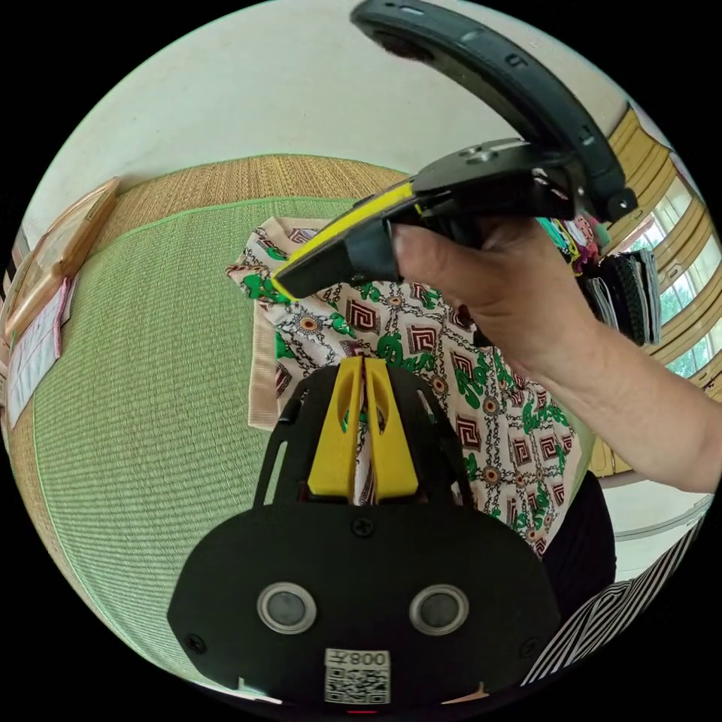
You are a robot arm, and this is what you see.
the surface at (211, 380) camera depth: 191 mm
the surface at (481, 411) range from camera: 278 mm
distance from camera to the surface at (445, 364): 292 mm
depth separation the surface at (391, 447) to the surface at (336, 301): 200 mm
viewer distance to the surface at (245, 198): 307 mm
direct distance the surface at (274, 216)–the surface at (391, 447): 400 mm
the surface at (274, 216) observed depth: 295 mm
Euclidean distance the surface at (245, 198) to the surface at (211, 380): 384 mm
